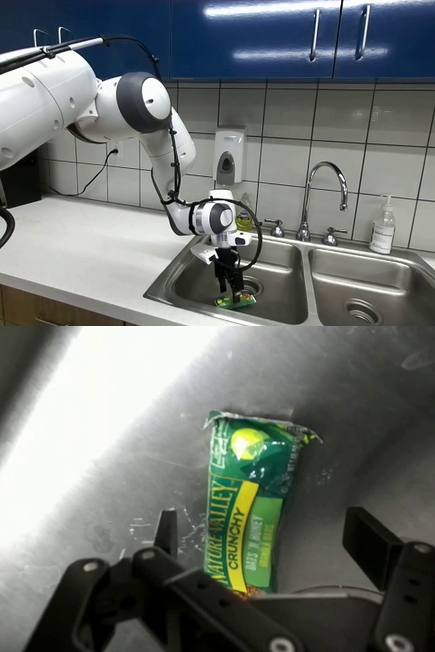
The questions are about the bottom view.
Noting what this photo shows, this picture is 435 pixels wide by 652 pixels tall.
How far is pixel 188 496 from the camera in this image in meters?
0.19

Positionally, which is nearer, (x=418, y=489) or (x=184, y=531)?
(x=418, y=489)

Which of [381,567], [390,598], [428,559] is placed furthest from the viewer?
[381,567]

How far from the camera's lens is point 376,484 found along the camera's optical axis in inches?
6.61

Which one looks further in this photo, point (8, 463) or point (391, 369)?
point (8, 463)

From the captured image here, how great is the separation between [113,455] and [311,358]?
0.12 meters

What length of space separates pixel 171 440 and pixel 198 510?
4.4cm

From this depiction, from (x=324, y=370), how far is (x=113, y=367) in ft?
0.34

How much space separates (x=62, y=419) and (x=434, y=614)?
0.610 ft

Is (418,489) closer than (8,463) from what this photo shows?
Yes

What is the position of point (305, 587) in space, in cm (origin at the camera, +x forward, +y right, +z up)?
(20.1, 5.2, -5.8)

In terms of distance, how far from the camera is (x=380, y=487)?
168mm

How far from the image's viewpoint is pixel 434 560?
107mm

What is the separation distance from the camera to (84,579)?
0.10 meters

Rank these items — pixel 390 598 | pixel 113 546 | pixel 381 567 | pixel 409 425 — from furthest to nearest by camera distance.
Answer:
pixel 113 546
pixel 409 425
pixel 381 567
pixel 390 598

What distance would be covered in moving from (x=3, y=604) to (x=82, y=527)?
0.10 meters

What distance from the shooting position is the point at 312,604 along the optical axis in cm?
9.3

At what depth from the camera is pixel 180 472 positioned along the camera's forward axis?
0.605 feet

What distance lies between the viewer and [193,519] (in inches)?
7.68

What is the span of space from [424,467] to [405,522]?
0.097 ft

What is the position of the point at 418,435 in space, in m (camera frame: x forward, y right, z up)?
(0.156, 0.091, 0.024)

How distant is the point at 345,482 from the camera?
17.0 cm

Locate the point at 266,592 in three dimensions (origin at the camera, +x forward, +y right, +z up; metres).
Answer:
(0.177, 0.026, -0.055)
